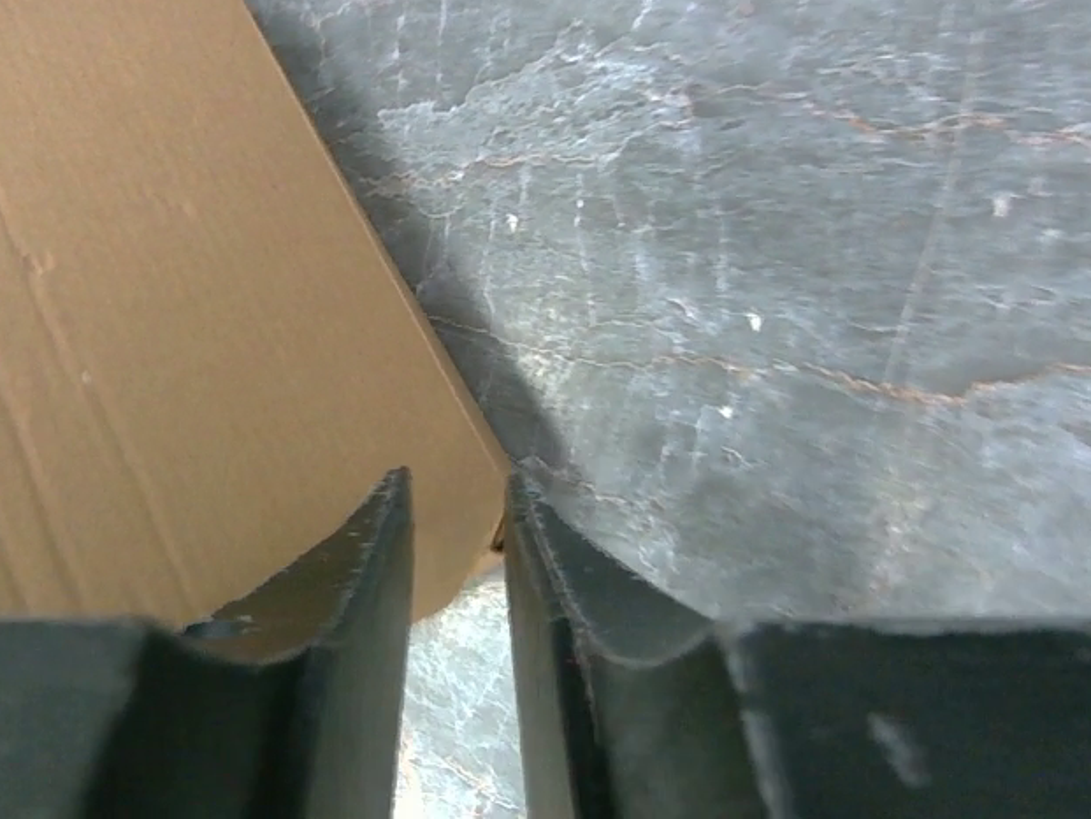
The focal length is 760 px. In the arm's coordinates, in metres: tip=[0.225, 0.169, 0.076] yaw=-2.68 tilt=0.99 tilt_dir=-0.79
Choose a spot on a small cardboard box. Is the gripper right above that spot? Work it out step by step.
Small cardboard box: pixel (88, 371)
Going straight down, the gripper lands at: (569, 465)
Error right in the picture ~ -0.079 m
Error up in the picture ~ 0.024 m
Picture right, in the arm's axes = (cos(yaw), sin(yaw)) = (cos(-2.68), sin(-2.68)) = (-0.895, -0.445)
Picture up, in the arm's axes = (-sin(yaw), cos(yaw)) = (0.445, -0.895)
Move = error right * picture right + error up * picture up = -0.079 * (-0.895, -0.445) + 0.024 * (0.445, -0.895) = (0.081, 0.014) m
Goal = tip + move = (0.225, 0.169) + (0.081, 0.014) = (0.306, 0.183) m
Length of the move = sqrt(0.081**2 + 0.014**2) = 0.082 m
Lined up (within 0.02 m)? 0.082 >= 0.02, so no
